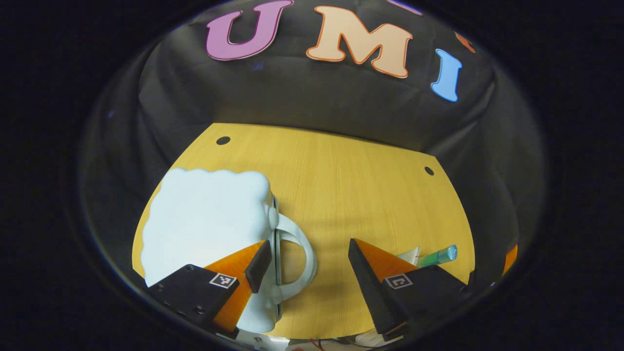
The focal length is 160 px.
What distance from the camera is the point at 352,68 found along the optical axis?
0.34 m

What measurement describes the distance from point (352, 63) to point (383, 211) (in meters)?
0.49

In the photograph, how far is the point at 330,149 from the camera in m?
0.53

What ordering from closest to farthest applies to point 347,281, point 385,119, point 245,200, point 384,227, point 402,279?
point 402,279 < point 245,200 < point 347,281 < point 384,227 < point 385,119

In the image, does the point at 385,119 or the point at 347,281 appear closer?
the point at 347,281

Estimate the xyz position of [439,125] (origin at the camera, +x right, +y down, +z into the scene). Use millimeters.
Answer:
(539, -256, 460)

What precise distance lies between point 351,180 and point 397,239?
0.23m

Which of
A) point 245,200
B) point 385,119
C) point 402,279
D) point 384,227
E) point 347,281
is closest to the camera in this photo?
point 402,279

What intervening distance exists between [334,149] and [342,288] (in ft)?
1.54

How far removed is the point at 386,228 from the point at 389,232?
1.5 cm

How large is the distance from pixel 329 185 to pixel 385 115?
36.1cm

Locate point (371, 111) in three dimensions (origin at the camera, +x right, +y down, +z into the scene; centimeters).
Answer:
(20.6, -26.6, 47.1)

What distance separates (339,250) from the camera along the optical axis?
0.988 ft

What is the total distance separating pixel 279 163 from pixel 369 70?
43.2 cm

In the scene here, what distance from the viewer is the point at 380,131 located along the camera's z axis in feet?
1.79

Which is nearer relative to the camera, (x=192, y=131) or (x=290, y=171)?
(x=290, y=171)

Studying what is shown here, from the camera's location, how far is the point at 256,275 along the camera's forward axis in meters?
0.09

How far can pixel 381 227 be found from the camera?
34.9 centimetres

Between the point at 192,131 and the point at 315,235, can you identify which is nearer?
the point at 315,235

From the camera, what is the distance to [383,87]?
0.38m

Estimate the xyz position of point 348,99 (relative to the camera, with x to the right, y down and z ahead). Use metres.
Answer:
(0.119, -0.293, 0.441)

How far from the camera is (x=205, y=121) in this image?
1.791ft

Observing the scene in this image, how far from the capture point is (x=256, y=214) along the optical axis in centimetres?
17.8
